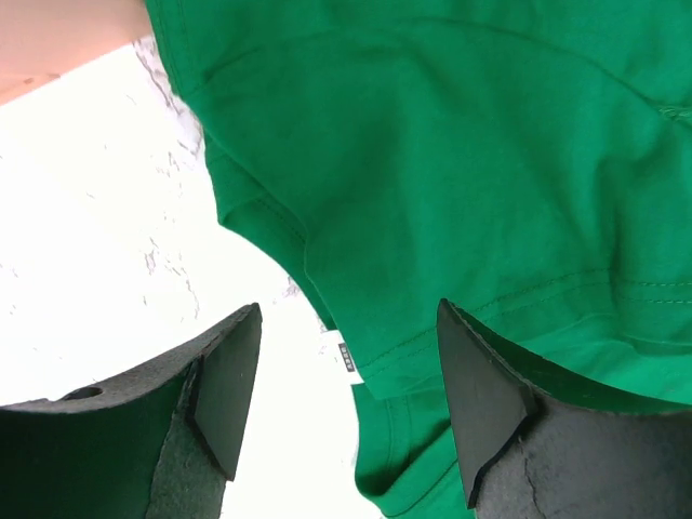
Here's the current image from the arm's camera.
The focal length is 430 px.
Q: i need the depth for the point at <154, 443>
A: around 6.9 cm
Q: Which has the lower depth value, the point at <137, 421> or the point at <116, 304>?
A: the point at <137, 421>
Q: 7.3 cm — is the point at <400, 30> closer than that to the camera?
A: no
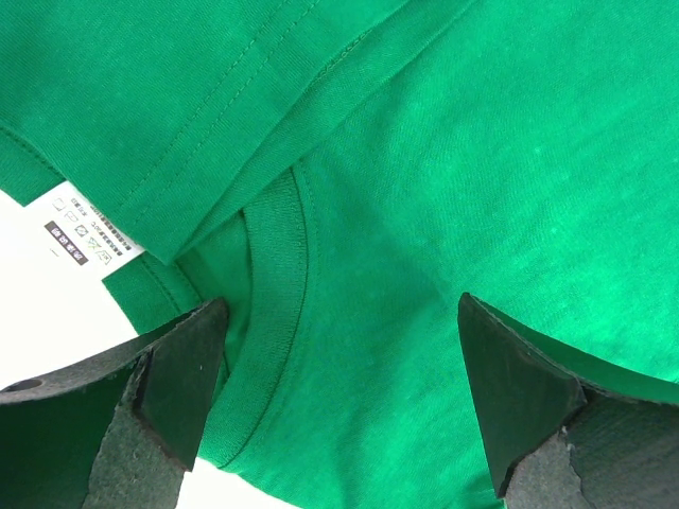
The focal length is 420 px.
Q: i need the depth for the point at <462, 461>
A: around 18.2 cm
Q: Which has the lower depth value, the point at <138, 287> or the point at <427, 432>?
A: the point at <138, 287>
Q: 30 cm — is the point at <366, 393> closer than that to the camera?
A: yes
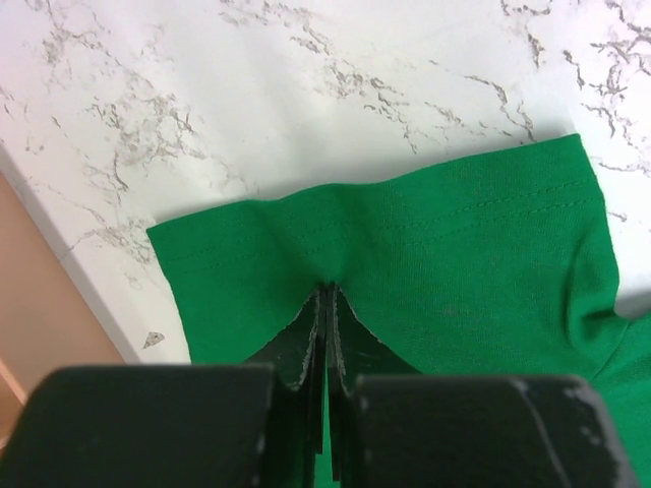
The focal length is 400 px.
Q: i need the depth for the point at <451, 242>
A: around 13.7 cm
Q: Which has the lower depth value, the point at <245, 129> or the point at <588, 452>?
A: the point at <588, 452>
Q: 20 cm — is the point at <201, 174> closer than that to the camera?
A: yes
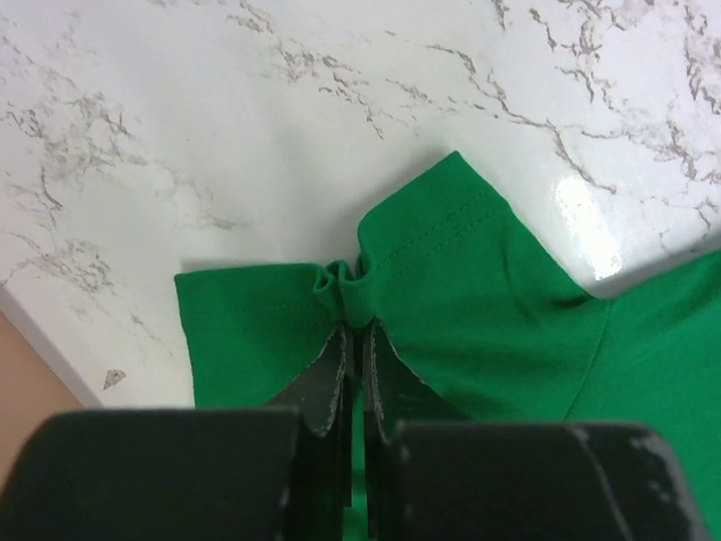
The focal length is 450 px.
Q: i need the depth for the point at <686, 496>
A: around 3.0 cm
Q: Which has the lower depth value, the point at <521, 150> or the point at <171, 272>?
A: the point at <521, 150>
Q: 30 cm — is the point at <459, 91> closer than that to the camera?
A: yes
